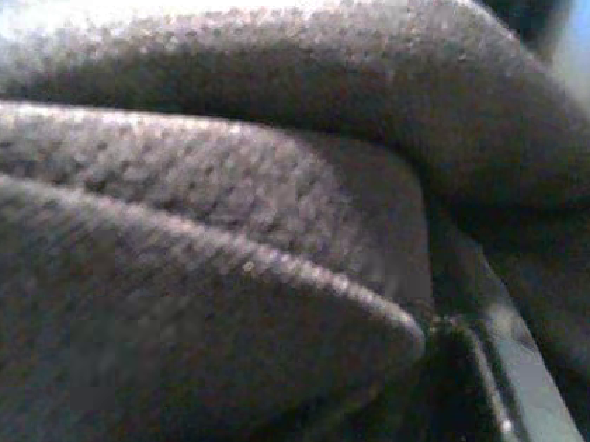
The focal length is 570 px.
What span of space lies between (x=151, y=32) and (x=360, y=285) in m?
0.031

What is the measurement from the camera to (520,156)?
7.0 centimetres

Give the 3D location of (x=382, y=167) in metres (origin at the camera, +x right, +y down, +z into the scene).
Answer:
(0.009, -0.006, 0.060)

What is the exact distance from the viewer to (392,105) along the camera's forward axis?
0.057 meters

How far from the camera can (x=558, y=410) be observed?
62 mm

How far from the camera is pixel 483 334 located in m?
0.067

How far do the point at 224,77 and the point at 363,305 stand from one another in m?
0.026

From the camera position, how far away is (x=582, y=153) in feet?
0.248

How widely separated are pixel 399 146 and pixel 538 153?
0.022 m

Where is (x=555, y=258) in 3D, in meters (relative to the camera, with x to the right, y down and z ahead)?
(0.040, 0.006, 0.087)

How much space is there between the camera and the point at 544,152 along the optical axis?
0.236ft

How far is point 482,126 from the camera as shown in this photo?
0.209ft

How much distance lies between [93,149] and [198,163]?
0.034 ft

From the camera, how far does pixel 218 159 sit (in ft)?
0.172

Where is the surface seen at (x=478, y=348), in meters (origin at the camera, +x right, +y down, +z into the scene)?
(0.021, 0.014, 0.065)

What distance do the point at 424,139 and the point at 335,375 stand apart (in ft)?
0.089

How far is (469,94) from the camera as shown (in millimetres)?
60

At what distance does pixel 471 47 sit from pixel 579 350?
0.056 m
